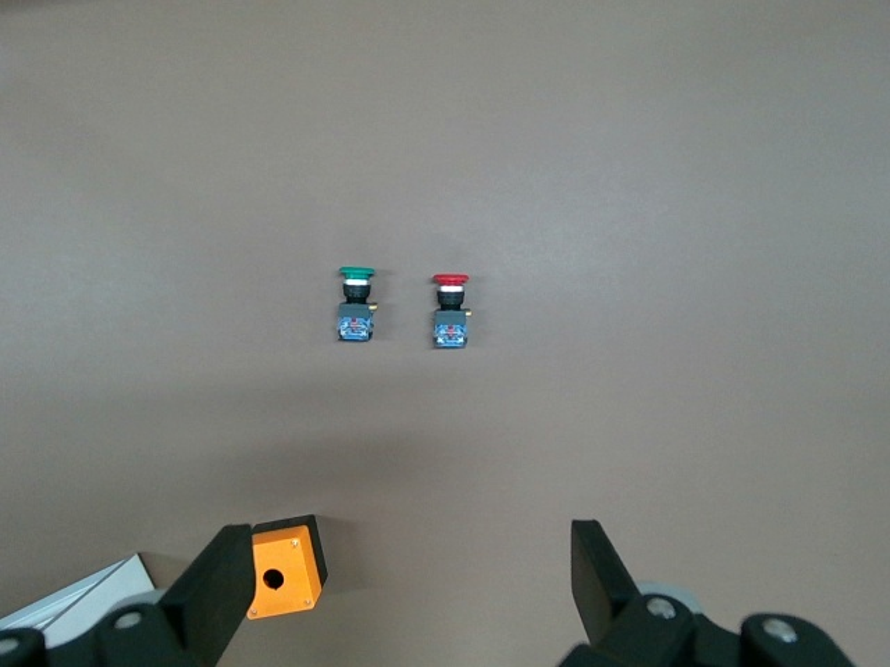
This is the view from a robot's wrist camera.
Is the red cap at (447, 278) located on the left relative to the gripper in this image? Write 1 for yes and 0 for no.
0
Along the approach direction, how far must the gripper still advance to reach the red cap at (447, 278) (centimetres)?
Roughly 41 cm.
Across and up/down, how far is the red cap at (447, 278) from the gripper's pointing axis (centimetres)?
1 cm right; 7 cm up.
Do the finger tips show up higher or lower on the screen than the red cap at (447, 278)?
Lower.
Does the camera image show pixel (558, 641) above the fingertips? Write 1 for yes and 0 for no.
0.
